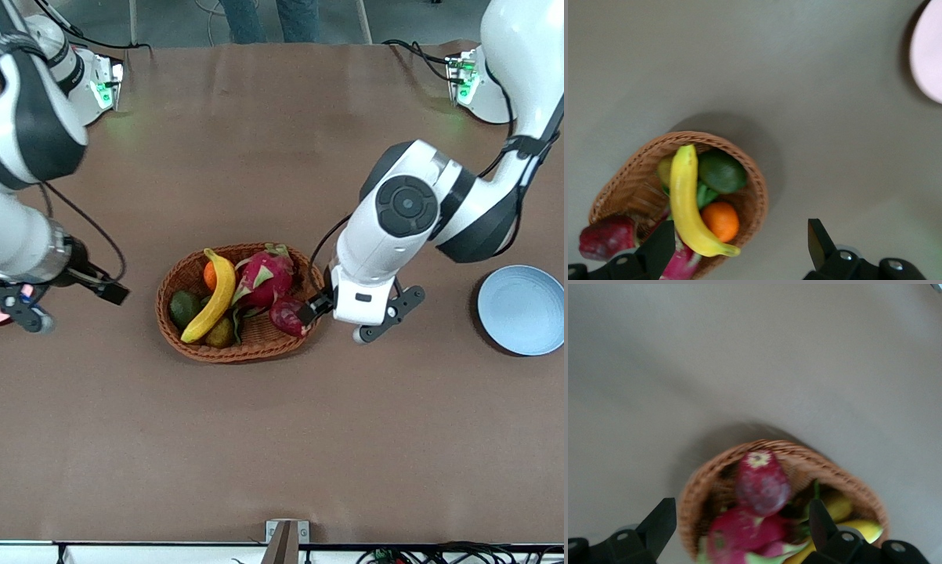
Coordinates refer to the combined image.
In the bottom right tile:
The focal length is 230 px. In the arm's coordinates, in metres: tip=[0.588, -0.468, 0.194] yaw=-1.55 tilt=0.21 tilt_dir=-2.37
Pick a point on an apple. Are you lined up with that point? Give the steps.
Apple: pixel (762, 482)
Spot straight below the gripper: (734, 455)
Offset right in the picture ≈ 0.030 m
Offset up in the picture ≈ -0.029 m
Picture right, in the arm's axes = (cos(yaw), sin(yaw)) = (cos(-1.55), sin(-1.55)) = (0.021, -1.000)
Picture up, in the arm's axes = (-sin(yaw), cos(yaw)) = (1.000, 0.021)
Move = offset right · picture right + offset up · picture up = 0.030 · (0.021, -1.000) + (-0.029) · (1.000, 0.021) = (-0.028, -0.031) m
Goal = tip + move = (0.588, -0.468) + (-0.028, -0.031) = (0.560, -0.499) m
Length of the move = √((-0.028)² + (-0.031)²) = 0.042 m
Lined up (within 0.02 m)? 0.042 ≥ 0.02, so no
